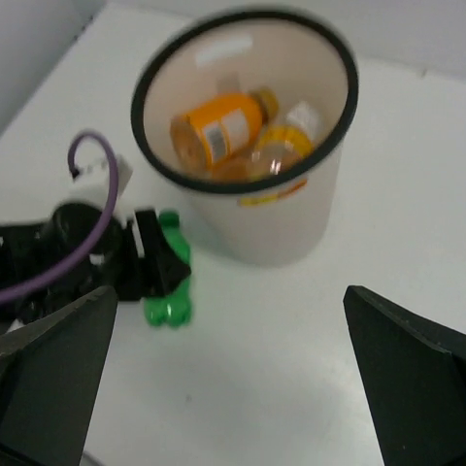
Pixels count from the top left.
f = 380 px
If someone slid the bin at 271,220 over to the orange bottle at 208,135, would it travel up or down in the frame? Up.
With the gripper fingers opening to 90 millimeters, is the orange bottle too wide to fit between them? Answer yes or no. No.
